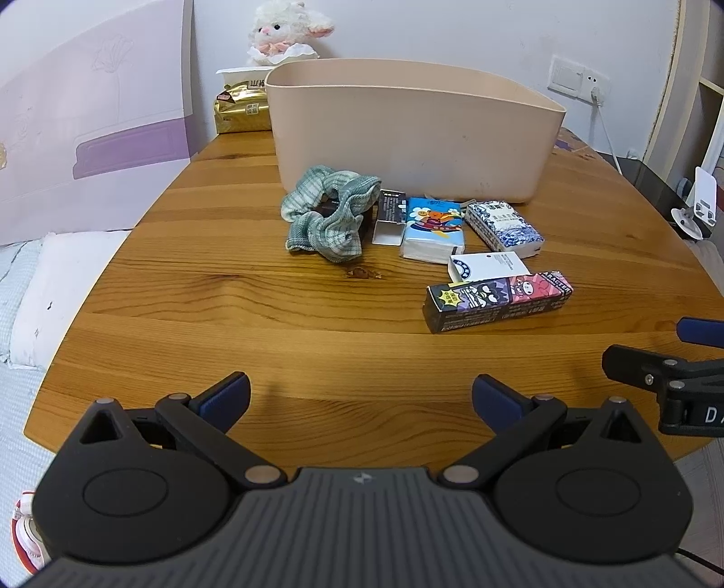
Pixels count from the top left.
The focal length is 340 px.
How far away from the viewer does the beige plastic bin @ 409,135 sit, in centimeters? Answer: 25.9 centimeters.
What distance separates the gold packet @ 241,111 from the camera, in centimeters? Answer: 45.0 centimeters.
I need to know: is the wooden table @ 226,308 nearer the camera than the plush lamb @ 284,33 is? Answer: Yes.
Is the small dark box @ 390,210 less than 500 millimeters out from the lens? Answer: Yes.
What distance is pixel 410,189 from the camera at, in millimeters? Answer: 305 millimeters.
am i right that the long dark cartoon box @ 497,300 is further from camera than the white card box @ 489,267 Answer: No.
